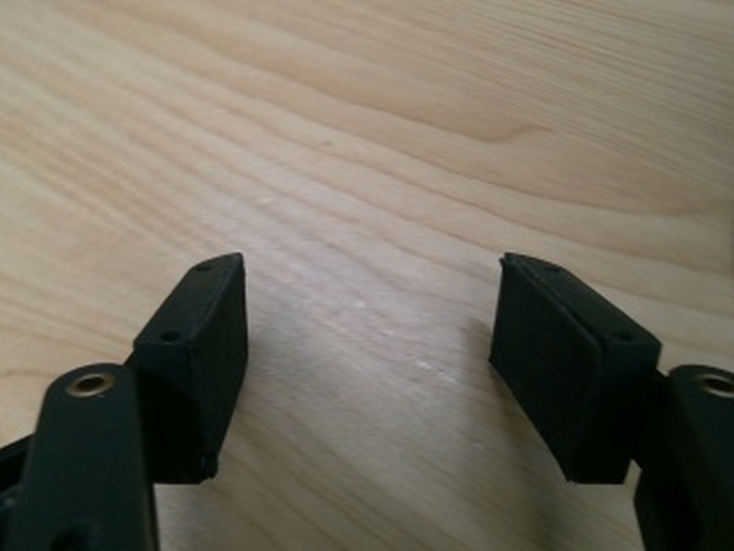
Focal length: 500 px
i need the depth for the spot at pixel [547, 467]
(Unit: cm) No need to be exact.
Its depth is about 10 centimetres.
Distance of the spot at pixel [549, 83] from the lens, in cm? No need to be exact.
Its depth is about 15 centimetres.
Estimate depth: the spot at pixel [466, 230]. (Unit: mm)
126 millimetres.
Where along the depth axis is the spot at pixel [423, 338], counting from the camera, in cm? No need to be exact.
Its depth is about 11 centimetres.
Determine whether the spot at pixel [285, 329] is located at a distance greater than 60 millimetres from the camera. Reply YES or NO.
YES.
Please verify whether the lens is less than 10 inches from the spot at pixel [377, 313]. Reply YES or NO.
YES.
